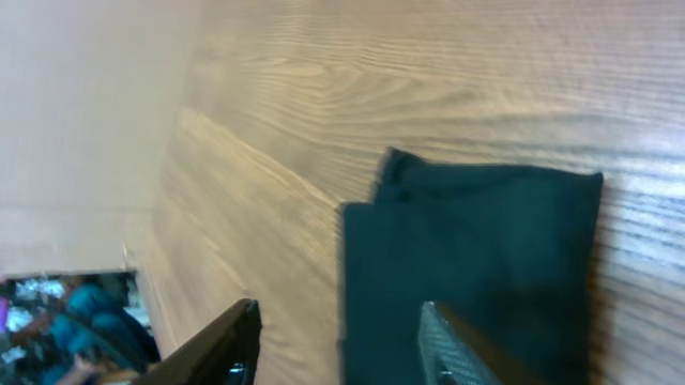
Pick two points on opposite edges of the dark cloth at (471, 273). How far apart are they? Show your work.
Actual size ≈ 16.5 cm
Endpoints: (345, 265), (585, 282)
Size in the image = √((585 − 345)² + (282 − 265)²) = 241 px
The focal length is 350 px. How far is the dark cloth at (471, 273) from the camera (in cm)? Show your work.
Distance from the camera = focal length × actual size ÷ size in the image = 350 × 16.5 ÷ 241 = 24.0 cm
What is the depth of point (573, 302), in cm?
18.2
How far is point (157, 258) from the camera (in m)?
0.699
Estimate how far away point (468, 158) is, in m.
0.246
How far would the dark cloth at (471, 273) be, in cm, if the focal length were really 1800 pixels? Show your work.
Distance from the camera = focal length × actual size ÷ size in the image = 1800 × 16.5 ÷ 241 = 123.2 cm
